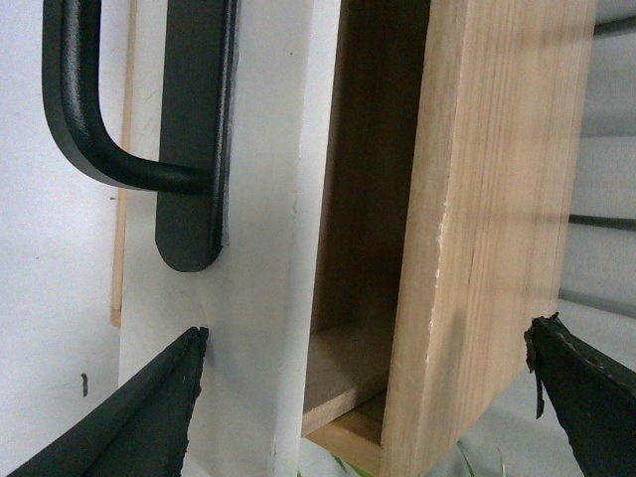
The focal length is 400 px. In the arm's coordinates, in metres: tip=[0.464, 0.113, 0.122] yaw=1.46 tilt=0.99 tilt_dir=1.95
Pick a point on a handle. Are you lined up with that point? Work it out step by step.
Handle: pixel (72, 20)
Where the gripper would land, going straight down: (42, 252)
Error right in the image ≈ -0.050 m, ignoring height (the point only appears right of the landing spot because of the viewpoint)
Error up in the image ≈ 0.064 m
Image right, in the arm's axes = (cos(yaw), sin(yaw)) = (cos(1.46), sin(1.46)) = (0.111, 0.994)
Image up, in the arm's axes = (-sin(yaw), cos(yaw)) = (-0.994, 0.111)
Move = error right · image right + error up · image up = -0.050 · (0.111, 0.994) + 0.064 · (-0.994, 0.111) = (-0.069, -0.043) m
Goal = tip + move = (0.464, 0.113) + (-0.069, -0.043) = (0.395, 0.070) m
Length of the move = √((-0.069)² + (-0.043)²) = 0.081 m
Lined up (within 0.02 m)? 0.081 ≥ 0.02, so no
